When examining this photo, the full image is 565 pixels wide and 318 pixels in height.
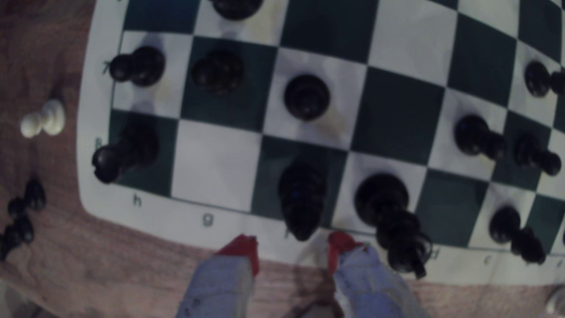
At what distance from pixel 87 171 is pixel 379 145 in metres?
0.14

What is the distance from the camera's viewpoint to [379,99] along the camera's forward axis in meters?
0.14

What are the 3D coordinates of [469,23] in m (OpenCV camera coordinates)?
(0.077, -0.064, 0.132)

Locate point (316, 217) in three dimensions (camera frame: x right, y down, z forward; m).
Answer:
(0.007, 0.018, 0.125)

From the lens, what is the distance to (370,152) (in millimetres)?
150

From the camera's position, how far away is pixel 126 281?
0.564 ft

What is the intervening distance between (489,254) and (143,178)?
18.0 cm

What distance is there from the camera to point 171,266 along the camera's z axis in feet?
0.55

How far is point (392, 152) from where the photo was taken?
14.9cm

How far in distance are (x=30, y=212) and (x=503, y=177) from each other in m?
0.27

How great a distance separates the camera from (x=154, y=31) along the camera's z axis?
5.28 inches

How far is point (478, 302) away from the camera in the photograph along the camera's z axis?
175 millimetres

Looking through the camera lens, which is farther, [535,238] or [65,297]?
[65,297]

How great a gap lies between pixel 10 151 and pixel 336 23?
198mm

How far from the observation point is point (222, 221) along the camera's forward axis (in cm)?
15.9

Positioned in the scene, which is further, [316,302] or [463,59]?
[316,302]

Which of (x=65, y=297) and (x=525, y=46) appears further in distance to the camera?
(x=65, y=297)

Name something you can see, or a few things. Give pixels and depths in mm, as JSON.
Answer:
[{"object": "bishop", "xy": [300, 198], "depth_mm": 130}]
